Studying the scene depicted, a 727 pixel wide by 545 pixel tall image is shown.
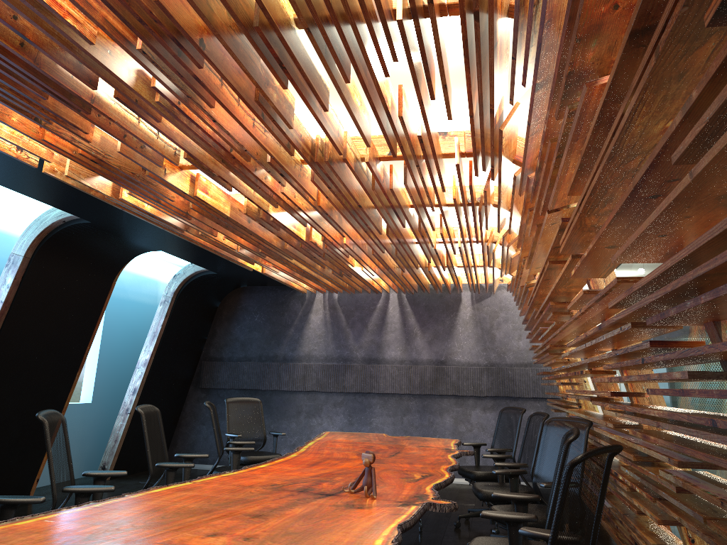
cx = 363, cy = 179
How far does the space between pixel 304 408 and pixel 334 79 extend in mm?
8516

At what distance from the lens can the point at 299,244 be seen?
282 inches

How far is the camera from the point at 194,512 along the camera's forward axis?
10.1 ft

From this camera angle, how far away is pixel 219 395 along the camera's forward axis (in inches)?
425

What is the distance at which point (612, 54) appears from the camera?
2410 millimetres

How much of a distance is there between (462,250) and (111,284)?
4.58 metres

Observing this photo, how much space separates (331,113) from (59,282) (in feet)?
16.3

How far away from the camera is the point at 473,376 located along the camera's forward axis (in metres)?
10.0

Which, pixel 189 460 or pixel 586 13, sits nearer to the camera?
pixel 586 13

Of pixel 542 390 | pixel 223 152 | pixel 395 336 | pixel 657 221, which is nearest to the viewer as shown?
pixel 657 221

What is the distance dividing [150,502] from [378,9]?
279cm

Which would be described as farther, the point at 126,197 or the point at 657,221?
the point at 126,197

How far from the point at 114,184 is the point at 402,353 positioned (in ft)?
21.1

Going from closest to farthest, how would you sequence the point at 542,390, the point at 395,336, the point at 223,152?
the point at 223,152, the point at 542,390, the point at 395,336

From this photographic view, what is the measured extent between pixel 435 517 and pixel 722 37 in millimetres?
7042

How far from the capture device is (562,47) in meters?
2.40

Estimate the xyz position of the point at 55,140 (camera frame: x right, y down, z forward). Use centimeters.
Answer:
(-206, -26, 416)

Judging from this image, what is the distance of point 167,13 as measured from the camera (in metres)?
2.64

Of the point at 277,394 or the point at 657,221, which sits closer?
the point at 657,221

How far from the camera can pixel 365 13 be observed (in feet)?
8.54

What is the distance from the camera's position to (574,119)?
8.45ft

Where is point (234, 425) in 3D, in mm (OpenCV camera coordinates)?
(-1637, 3131, 7911)

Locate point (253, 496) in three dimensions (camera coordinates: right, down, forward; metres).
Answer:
(-0.62, 1.81, 3.54)
